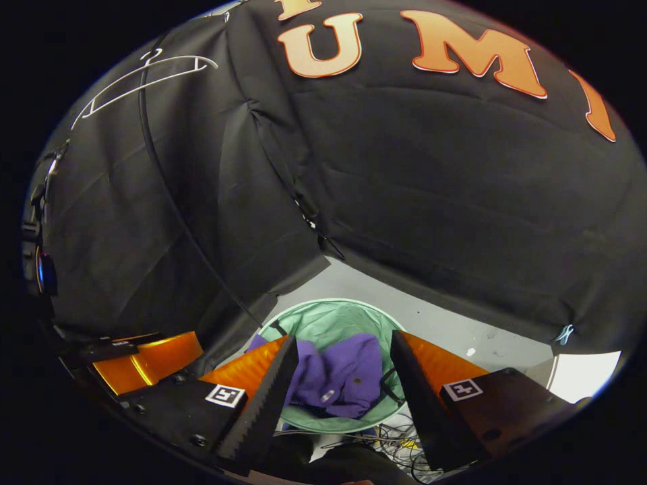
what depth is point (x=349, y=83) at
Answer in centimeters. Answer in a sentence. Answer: Point (x=349, y=83) appears at a camera distance of 52.0 cm.
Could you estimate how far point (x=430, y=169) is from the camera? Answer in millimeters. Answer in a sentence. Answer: Point (x=430, y=169) sits 577 mm from the camera.
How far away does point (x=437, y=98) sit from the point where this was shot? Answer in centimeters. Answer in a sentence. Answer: The distance between the lens and point (x=437, y=98) is 40.4 cm.
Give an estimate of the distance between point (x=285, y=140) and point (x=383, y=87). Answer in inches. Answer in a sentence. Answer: Point (x=285, y=140) and point (x=383, y=87) sit about 21.3 in from each other.
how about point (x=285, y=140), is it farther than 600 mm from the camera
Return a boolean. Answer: True
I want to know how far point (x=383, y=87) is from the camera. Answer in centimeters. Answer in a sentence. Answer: The distance between the lens and point (x=383, y=87) is 47.0 cm.
